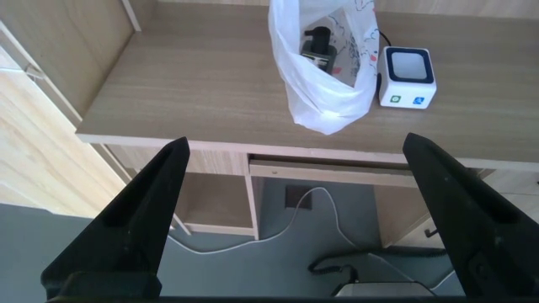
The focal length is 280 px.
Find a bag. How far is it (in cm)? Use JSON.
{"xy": [330, 99], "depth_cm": 39.6}
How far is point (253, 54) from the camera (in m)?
0.617
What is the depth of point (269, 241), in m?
1.045
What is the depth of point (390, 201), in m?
0.981
